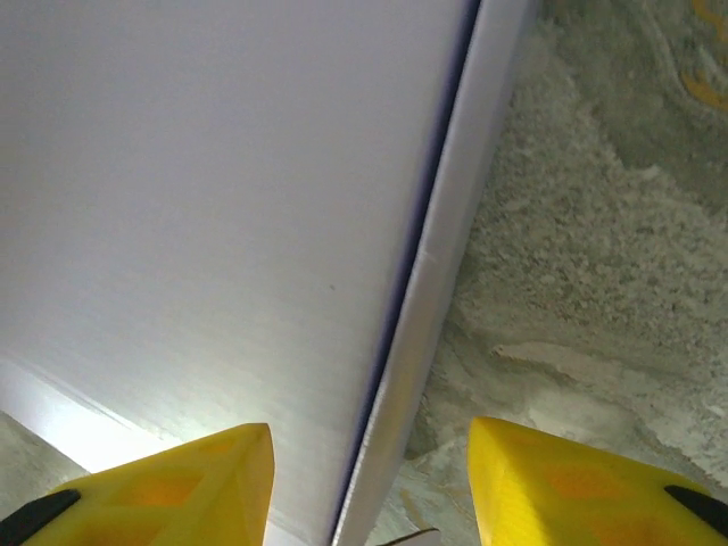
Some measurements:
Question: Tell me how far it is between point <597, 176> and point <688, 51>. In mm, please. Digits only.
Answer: 29

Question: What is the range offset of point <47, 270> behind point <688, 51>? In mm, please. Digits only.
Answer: 96

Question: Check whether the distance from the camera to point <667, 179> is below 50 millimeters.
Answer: No.

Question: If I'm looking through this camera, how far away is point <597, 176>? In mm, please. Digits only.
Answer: 104

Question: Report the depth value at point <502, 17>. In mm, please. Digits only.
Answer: 104

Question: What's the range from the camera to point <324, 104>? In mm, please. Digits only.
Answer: 123

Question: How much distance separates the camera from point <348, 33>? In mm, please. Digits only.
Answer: 116

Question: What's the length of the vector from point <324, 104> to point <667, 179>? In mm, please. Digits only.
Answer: 87

